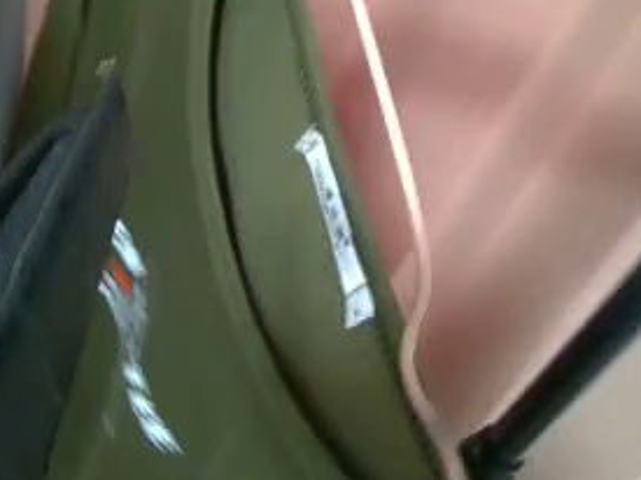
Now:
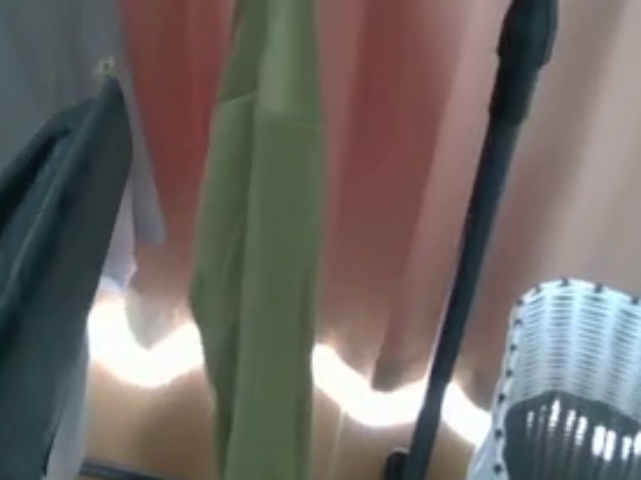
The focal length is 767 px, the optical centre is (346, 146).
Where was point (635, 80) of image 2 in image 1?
[573, 330]
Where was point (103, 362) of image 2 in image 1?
out of view
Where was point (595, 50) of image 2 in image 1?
[541, 296]
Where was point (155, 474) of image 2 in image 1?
out of view
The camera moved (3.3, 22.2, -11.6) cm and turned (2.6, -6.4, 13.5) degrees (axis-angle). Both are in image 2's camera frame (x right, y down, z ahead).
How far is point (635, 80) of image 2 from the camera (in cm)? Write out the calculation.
Match in image 1: (573, 330)
Lens distortion: small
With the camera's turn undone = (573, 330) rotated by (-2.6, 6.4, -13.5) degrees = (716, 304)
Shift in y = 304 − 80 = 224 px
Pixels from centre = 304 − 146 = 158 px
Depth = (focal length × move down − pixels from centre × move ahead) ÷ shift = (767 × 22.2 − 158 × (-11.6)) ÷ 224 = (17027.4 − (-1832.8)) ÷ 224 = 18860.2 ÷ 224 = 84.2 cm
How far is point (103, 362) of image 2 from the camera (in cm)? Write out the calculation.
Match in image 1: out of view, so can't triangulate
Depth by eye ≈ 110.0 cm
